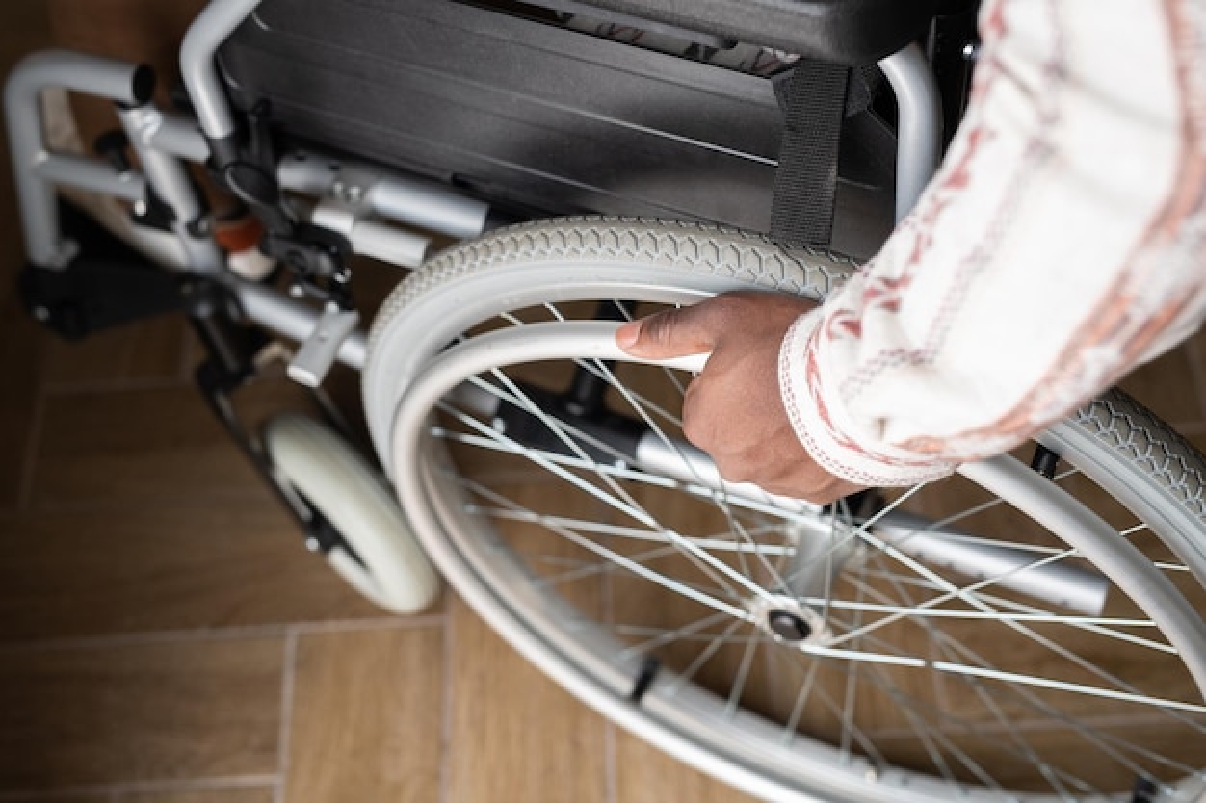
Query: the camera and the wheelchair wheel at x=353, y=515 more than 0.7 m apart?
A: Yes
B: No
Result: A
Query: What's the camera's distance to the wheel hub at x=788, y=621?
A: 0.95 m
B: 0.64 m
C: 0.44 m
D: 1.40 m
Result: D
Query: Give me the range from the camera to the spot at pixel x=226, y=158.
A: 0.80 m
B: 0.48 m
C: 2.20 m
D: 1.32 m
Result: D
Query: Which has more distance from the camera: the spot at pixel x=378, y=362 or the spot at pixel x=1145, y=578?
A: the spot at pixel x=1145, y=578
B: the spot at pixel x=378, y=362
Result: B
